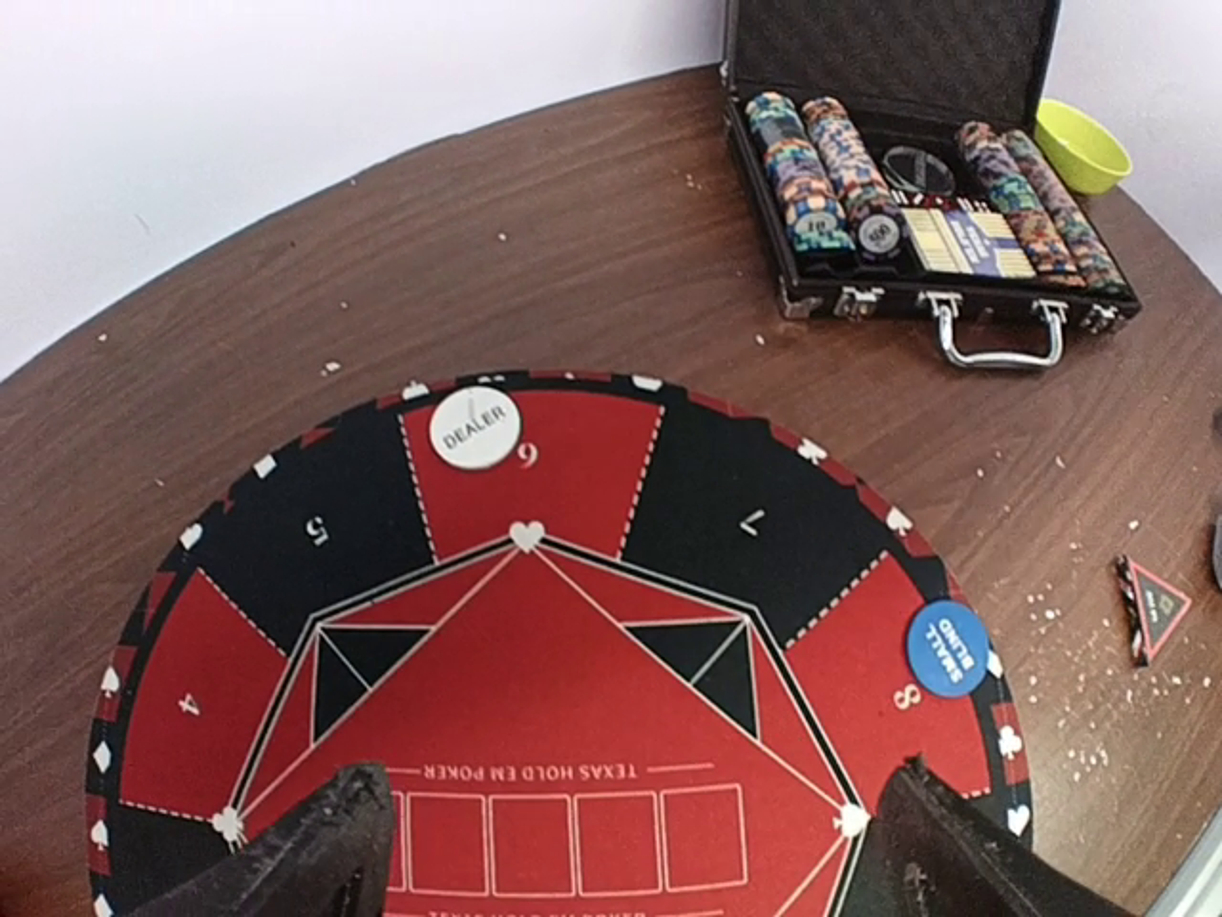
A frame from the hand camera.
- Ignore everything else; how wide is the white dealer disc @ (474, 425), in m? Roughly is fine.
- 0.05 m.
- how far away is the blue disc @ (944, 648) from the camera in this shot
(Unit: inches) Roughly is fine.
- 11 in.
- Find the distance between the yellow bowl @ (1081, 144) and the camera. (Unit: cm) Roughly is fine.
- 48 cm.
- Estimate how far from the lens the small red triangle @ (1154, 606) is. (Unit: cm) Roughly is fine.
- 29 cm.
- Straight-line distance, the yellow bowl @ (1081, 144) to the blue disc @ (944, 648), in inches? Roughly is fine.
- 22 in.
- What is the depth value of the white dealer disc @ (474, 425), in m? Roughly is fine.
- 0.33 m.
